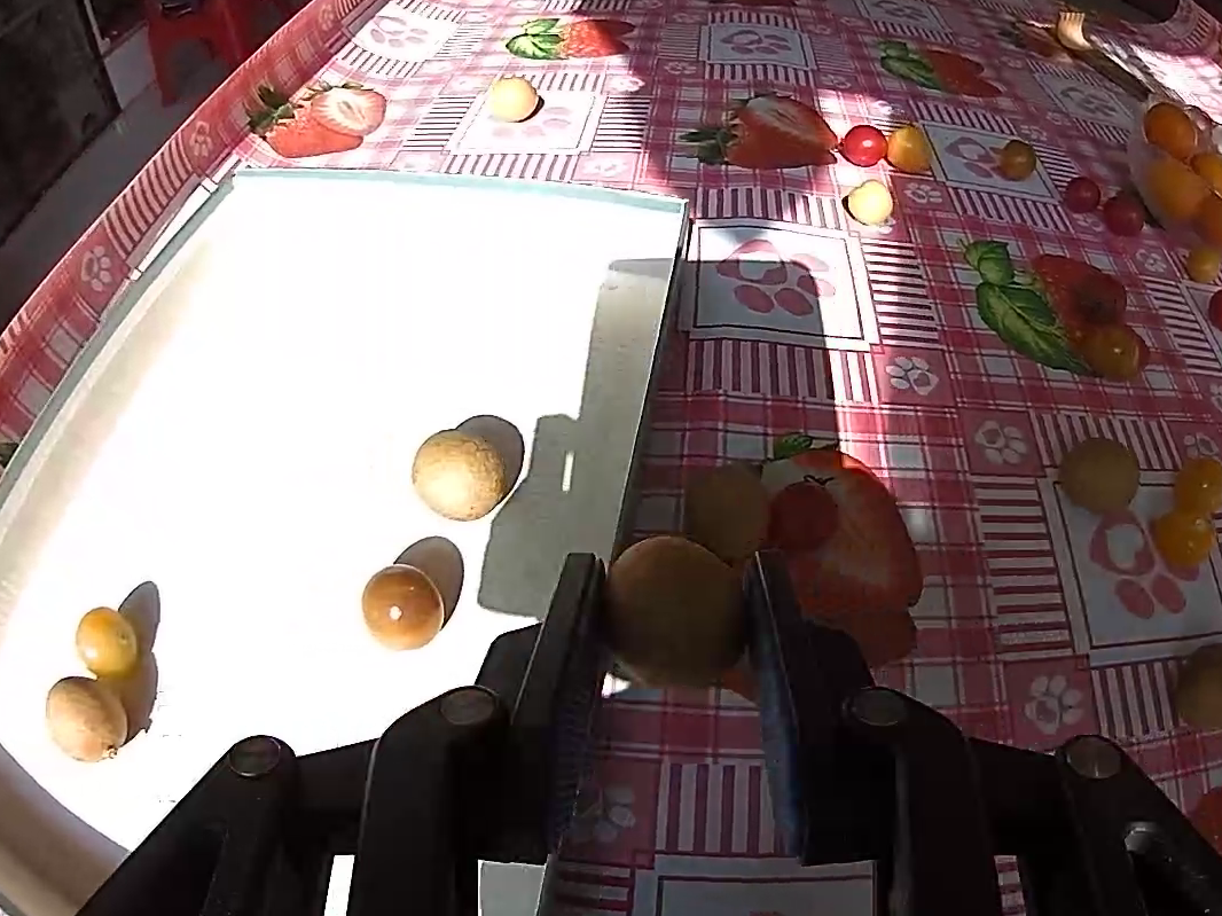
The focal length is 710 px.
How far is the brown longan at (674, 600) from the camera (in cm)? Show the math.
Actual size ≈ 2.4 cm
Endpoints: (673, 536), (676, 684)
Size in pixels = sqrt((676 - 673)^2 + (684 - 536)^2) = 148 px
Distance = focal length * actual size / size in pixels = 710 * 2.4 / 148 = 11.5 cm
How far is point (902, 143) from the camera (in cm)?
32.2
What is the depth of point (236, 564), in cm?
18.0
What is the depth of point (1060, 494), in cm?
21.2
